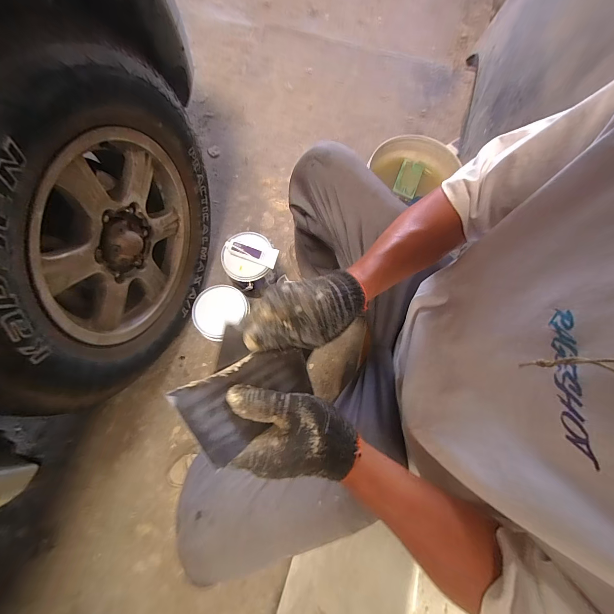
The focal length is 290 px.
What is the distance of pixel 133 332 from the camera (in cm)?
67.4

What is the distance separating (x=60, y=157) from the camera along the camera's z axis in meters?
0.419

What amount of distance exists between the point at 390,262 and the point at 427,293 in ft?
0.442

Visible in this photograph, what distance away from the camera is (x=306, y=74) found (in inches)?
50.20

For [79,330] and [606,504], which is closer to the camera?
[606,504]

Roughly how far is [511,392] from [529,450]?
4.7cm

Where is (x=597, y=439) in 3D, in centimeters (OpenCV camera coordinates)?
(18.8, 8.5, 18.8)

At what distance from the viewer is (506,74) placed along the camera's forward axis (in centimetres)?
78.8

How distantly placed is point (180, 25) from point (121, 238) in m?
0.429

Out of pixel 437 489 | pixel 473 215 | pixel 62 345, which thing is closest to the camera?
pixel 437 489

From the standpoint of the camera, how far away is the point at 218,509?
0.356 m

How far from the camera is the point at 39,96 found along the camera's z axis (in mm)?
364

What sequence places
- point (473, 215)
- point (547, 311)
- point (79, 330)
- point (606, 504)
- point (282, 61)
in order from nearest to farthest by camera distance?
point (606, 504) < point (547, 311) < point (473, 215) < point (79, 330) < point (282, 61)

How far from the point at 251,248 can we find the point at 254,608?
0.905m

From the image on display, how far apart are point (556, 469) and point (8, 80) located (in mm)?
650

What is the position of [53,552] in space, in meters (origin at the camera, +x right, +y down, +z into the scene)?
(-0.622, 0.600, 0.712)

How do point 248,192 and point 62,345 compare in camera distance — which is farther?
point 248,192

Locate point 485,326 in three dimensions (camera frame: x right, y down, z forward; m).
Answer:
(0.187, 0.021, 0.304)

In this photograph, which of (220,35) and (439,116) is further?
(220,35)

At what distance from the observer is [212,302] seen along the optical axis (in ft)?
2.500

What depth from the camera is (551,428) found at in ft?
0.716

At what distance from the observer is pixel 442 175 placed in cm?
87.6

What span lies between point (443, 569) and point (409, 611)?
0.241m
